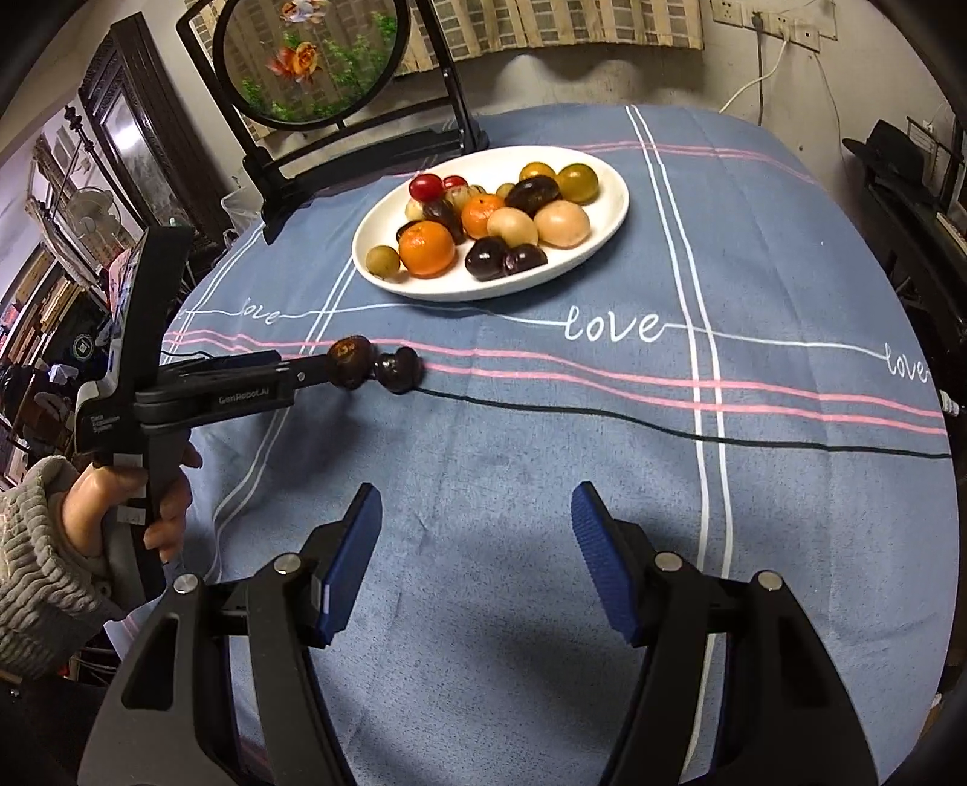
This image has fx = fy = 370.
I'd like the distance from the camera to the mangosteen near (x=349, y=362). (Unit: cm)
25.2 cm
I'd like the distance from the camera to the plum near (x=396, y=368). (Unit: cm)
24.0 cm
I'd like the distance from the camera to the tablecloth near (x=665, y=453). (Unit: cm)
17.2 cm
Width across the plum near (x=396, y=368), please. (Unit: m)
0.034 m
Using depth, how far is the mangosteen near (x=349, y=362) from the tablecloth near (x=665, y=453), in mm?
211 mm
